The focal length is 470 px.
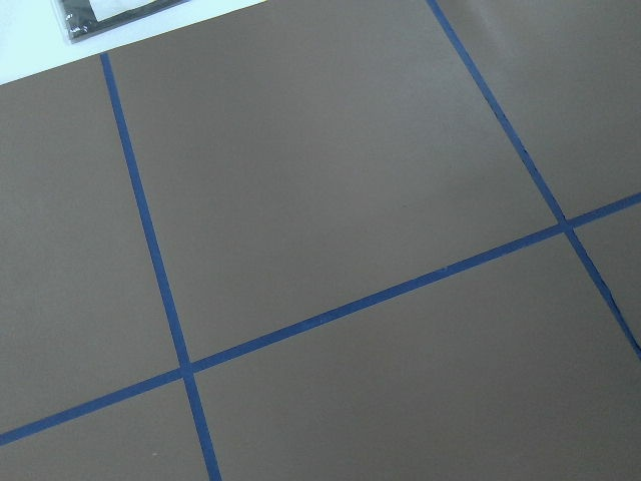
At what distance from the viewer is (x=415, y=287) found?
1.499ft

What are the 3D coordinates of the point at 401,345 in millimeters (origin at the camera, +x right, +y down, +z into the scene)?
(75, 96, 439)

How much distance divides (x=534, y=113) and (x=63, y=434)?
57.6 centimetres

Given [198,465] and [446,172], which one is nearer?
[198,465]

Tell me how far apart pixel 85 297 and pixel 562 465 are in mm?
468

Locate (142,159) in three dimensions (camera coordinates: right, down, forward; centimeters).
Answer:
(-19.7, -9.2, 51.4)

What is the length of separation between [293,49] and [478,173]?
0.262m

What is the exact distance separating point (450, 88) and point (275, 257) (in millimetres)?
277

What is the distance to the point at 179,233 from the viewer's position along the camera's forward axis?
484mm

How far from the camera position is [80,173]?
0.511m

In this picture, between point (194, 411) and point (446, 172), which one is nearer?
point (194, 411)

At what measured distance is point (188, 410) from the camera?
0.426 metres

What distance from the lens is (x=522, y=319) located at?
443 mm

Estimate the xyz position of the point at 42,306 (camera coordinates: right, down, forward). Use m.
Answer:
(-0.277, 0.063, 0.463)

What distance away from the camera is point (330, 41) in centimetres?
55.9

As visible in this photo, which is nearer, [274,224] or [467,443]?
[467,443]

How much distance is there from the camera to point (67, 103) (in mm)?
542

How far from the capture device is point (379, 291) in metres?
0.457

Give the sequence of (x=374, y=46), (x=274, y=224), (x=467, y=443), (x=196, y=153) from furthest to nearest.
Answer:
(x=374, y=46)
(x=196, y=153)
(x=274, y=224)
(x=467, y=443)

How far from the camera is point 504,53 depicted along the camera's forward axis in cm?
54.5

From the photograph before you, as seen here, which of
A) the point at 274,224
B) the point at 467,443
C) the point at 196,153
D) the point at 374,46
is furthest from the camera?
the point at 374,46

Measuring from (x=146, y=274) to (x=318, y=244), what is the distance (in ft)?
0.579

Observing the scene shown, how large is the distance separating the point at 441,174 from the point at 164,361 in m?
0.336
